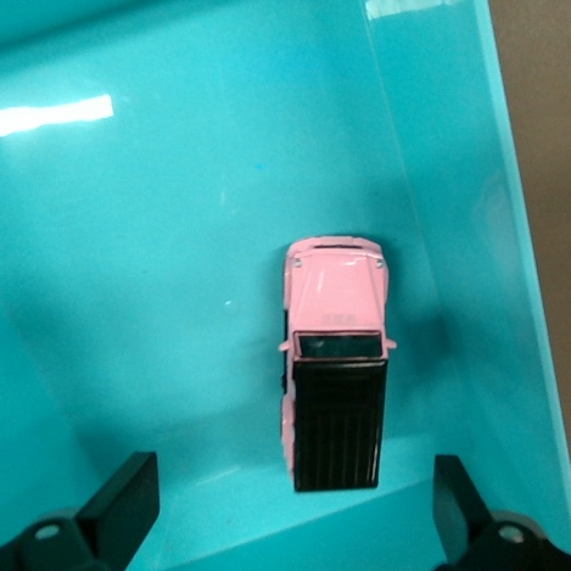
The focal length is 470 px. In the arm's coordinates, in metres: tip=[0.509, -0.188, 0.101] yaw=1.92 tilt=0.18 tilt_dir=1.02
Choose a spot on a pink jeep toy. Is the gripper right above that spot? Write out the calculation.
Pink jeep toy: pixel (335, 346)
Spot straight below the gripper: (292, 394)
Gap right in the image ≈ 0.021 m
Gap up in the image ≈ 0.019 m
Image right, in the arm's axes = (cos(yaw), sin(yaw)) = (cos(1.92), sin(1.92)) = (-0.342, 0.940)
Image up, in the arm's axes = (-sin(yaw), cos(yaw)) = (-0.940, -0.342)
Move = gap right × image right + gap up × image up = 0.021 × (-0.342, 0.940) + 0.019 × (-0.940, -0.342) = (-0.025, 0.013) m
Target = tip + move = (0.509, -0.188) + (-0.025, 0.013) = (0.484, -0.175) m
Length of the move = √((-0.025)² + 0.013²) = 0.028 m
Lined up (within 0.02 m)? 0.028 ≥ 0.02, so no
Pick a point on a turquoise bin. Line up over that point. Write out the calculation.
Turquoise bin: pixel (140, 152)
Spot straight below the gripper: (292, 394)
Gap right in the image ≈ -0.068 m
Gap up in the image ≈ 0.109 m
Image right, in the arm's axes = (cos(yaw), sin(yaw)) = (cos(1.92), sin(1.92)) = (-0.342, 0.940)
Image up, in the arm's axes = (-sin(yaw), cos(yaw)) = (-0.940, -0.342)
Move = gap right × image right + gap up × image up = -0.068 × (-0.342, 0.940) + 0.109 × (-0.940, -0.342) = (-0.079, -0.101) m
Target = tip + move = (0.509, -0.188) + (-0.079, -0.101) = (0.430, -0.289) m
Length of the move = √((-0.079)² + (-0.101)²) = 0.128 m
Lined up before moving (within 0.02 m)? 0.128 ≥ 0.02, so no
